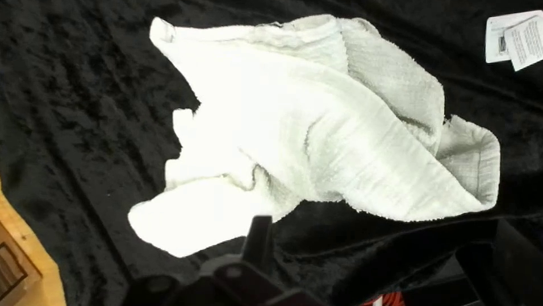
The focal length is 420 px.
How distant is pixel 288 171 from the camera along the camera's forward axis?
0.983ft

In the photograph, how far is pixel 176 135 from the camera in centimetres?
34.8

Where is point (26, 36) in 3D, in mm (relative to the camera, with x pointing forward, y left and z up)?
(335, 183, 87)

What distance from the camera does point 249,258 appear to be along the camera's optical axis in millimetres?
125

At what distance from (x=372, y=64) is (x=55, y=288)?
1.159ft

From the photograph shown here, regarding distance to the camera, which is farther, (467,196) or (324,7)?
(324,7)

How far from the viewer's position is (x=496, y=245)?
0.495 ft

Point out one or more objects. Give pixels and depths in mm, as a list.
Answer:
- white towel (310, 120): 287 mm

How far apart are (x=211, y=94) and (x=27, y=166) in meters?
0.175

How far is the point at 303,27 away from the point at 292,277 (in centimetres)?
21.6

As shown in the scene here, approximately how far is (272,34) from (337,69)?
0.050m

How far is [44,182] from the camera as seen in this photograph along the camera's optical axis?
0.365 meters

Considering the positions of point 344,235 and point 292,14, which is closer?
point 292,14

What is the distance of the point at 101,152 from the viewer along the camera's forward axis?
36.0 cm

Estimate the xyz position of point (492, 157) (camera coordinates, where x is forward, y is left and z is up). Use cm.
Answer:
(28.8, -15.9, -0.3)

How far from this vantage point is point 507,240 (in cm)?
14.2

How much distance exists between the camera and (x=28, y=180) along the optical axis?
0.365 meters

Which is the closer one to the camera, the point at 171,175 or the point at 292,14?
the point at 292,14
